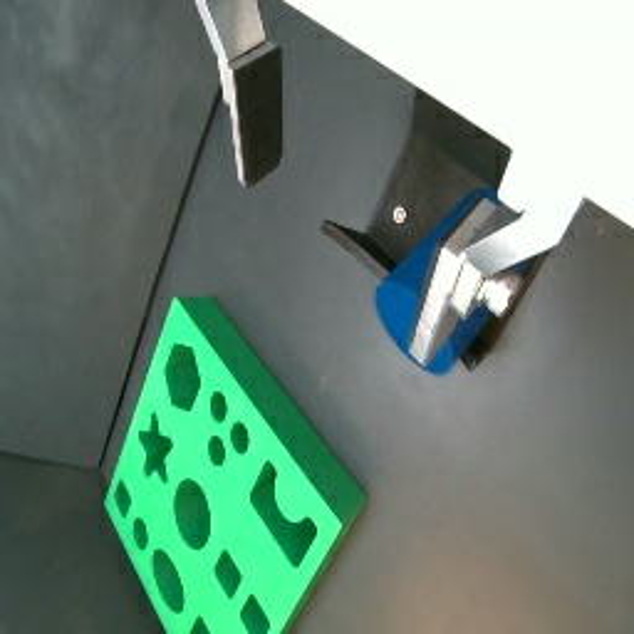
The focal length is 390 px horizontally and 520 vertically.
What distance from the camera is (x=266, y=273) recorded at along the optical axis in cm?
38.7

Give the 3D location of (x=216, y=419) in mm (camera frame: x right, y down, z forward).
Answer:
(-87, 70, 361)

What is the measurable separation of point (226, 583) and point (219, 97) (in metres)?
0.370

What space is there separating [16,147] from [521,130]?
477 mm

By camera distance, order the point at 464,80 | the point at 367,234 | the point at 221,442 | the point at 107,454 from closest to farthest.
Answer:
the point at 464,80
the point at 367,234
the point at 221,442
the point at 107,454

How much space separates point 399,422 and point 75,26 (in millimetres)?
403

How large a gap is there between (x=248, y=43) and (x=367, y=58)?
23.6cm

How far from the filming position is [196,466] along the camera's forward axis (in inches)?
14.71

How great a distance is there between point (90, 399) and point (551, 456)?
1.688ft

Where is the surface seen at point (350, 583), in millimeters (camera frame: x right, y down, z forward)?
(37, 177, 345)

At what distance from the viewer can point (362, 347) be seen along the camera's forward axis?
0.334 metres

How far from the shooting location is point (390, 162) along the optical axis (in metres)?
0.317

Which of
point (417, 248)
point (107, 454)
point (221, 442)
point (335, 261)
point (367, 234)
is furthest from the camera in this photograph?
point (107, 454)

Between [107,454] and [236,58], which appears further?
[107,454]

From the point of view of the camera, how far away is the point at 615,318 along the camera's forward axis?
242 mm

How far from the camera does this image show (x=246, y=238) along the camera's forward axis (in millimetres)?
399

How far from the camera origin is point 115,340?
484mm

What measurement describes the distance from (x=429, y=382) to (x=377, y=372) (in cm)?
4.4

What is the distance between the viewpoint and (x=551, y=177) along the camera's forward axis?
0.268 feet

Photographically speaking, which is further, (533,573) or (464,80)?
(533,573)

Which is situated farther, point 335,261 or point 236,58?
point 335,261

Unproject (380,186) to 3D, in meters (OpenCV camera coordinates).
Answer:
(0.059, -0.083, 0.323)

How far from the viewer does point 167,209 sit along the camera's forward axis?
0.438 metres
